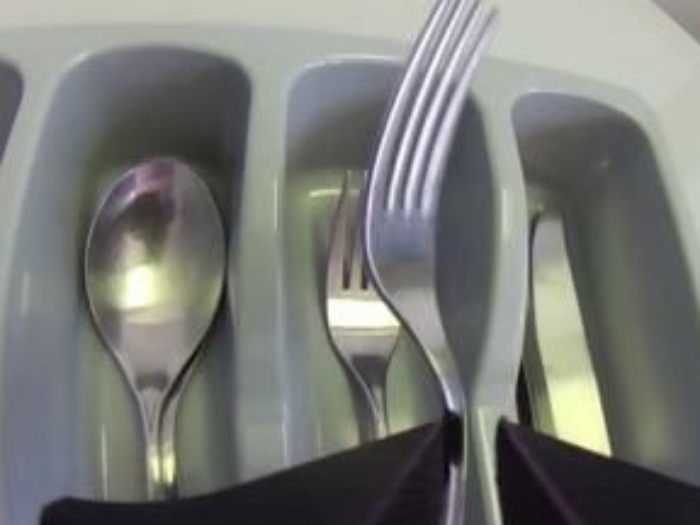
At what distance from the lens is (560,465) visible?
0.062 m

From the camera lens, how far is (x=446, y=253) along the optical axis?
0.531 feet

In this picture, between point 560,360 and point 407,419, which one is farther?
point 560,360

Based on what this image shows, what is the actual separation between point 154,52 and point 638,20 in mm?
306

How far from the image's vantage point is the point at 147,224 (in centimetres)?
14.9

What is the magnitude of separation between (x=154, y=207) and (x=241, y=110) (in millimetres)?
37

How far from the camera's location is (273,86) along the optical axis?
139 mm

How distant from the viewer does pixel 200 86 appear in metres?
0.143

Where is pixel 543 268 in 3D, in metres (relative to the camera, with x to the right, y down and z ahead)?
(0.071, 0.002, 0.195)

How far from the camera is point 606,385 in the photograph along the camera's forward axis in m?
0.175

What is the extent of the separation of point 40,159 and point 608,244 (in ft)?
0.594

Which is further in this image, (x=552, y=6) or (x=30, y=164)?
(x=552, y=6)

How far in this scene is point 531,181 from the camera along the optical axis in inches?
7.72

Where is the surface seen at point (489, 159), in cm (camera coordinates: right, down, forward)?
(3.8, -2.9, 14.7)

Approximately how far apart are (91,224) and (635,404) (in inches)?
7.06

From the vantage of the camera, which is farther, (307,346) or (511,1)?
(511,1)

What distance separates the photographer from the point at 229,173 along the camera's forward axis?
15.9cm
